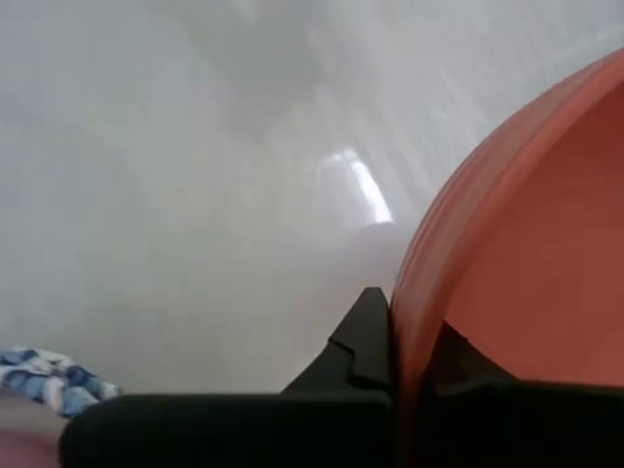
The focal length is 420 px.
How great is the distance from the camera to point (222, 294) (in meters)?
0.238

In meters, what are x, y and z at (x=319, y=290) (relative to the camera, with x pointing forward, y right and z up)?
(0.239, 0.004, -0.032)

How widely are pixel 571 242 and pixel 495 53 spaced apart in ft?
0.576

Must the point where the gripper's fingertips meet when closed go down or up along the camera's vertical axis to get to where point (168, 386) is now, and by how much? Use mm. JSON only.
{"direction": "down", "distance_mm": 64}

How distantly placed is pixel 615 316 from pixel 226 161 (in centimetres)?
19.6

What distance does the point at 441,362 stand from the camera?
6.6 centimetres

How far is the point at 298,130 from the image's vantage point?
244 mm

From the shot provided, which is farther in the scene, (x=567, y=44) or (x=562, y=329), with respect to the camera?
(x=567, y=44)

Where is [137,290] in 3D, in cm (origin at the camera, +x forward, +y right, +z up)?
(23.7, -9.6, -3.1)

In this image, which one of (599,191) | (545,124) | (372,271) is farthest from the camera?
(372,271)

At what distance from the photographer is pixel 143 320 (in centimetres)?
23.6

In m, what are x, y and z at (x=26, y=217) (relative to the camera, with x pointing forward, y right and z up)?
(0.238, -0.156, 0.009)

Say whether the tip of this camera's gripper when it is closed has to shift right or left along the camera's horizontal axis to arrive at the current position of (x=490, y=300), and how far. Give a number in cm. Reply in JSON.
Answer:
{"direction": "right", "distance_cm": 3.5}

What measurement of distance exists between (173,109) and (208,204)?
5.8 centimetres

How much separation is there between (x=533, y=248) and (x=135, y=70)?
22.9 centimetres

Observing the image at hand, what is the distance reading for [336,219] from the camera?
0.792 feet

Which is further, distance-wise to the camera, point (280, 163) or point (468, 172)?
point (280, 163)

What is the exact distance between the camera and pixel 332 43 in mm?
247

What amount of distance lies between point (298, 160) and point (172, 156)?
0.232 ft

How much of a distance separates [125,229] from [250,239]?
0.069 metres

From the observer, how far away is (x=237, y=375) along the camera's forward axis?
0.236 m

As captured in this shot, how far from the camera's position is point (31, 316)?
0.235 meters

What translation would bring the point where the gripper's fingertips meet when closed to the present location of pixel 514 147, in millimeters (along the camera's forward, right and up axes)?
(-37, 19, 35)

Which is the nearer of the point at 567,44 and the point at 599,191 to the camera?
the point at 599,191

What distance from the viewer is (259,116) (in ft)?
0.800

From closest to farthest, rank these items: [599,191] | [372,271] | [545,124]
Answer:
[545,124]
[599,191]
[372,271]

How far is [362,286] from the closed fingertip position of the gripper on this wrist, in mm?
133
